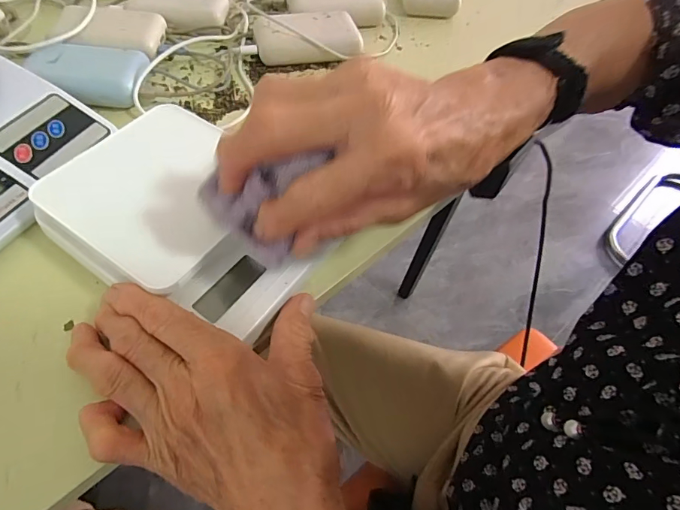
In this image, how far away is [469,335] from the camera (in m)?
1.099

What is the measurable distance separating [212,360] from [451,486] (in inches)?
10.83

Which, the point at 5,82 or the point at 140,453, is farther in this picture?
the point at 5,82

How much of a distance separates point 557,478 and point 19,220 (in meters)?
0.370

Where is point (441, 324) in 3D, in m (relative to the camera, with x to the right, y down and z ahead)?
(0.249, 0.177, 1.104)

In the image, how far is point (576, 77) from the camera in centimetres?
27.0

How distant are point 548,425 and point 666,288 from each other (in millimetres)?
112

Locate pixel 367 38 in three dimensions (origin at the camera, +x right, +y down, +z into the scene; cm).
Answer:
(2.6, -23.4, 46.1)

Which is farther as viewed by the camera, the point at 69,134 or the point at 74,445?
the point at 69,134

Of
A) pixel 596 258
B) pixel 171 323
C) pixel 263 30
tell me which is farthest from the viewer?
pixel 596 258

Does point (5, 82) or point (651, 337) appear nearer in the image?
point (651, 337)

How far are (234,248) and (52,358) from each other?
12.1cm

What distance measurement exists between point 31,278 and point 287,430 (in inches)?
7.82

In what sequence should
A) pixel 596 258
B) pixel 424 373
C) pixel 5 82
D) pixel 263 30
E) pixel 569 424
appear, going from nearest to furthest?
1. pixel 569 424
2. pixel 5 82
3. pixel 263 30
4. pixel 424 373
5. pixel 596 258

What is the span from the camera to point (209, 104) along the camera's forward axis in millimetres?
369

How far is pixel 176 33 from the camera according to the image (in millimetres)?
416

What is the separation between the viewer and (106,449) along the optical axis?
190 millimetres

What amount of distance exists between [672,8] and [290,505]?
1.236 ft

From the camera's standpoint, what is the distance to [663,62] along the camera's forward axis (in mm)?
309

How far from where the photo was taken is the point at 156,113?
299 millimetres

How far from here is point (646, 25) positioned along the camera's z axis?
303 millimetres

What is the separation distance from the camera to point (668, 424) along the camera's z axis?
8.53 inches

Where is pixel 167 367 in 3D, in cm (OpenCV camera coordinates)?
(-8.7, 5.7, 20.4)
